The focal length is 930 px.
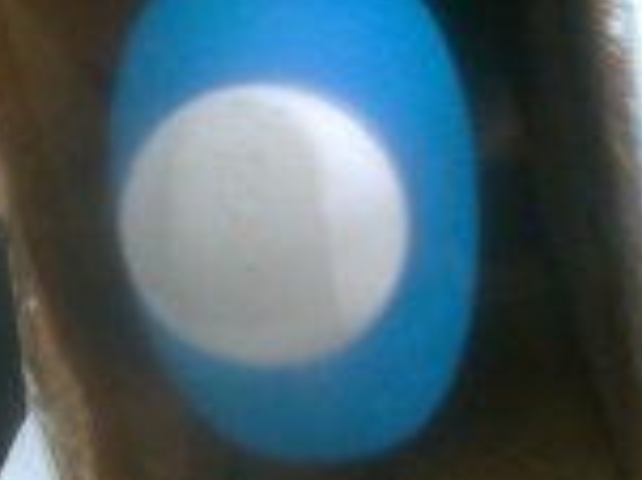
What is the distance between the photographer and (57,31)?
0.176m

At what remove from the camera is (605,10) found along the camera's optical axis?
0.402 ft

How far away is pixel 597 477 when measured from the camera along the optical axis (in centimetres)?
16.9

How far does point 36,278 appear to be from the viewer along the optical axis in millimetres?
144

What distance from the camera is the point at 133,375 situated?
17.4 cm

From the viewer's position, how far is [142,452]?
171mm

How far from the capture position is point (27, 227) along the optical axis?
0.145 m

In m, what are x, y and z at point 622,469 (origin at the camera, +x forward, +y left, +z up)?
(0.165, -0.054, -0.041)

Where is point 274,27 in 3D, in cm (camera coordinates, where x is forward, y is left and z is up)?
(11.8, 0.6, 2.7)

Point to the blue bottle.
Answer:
[291, 227]

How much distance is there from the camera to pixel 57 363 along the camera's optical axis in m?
0.148
